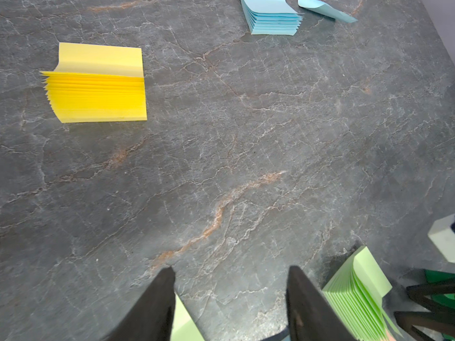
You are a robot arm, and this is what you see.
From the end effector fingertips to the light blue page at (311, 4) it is 16 inches.
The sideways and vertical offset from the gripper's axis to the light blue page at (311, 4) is 6 inches right and 5 inches up.
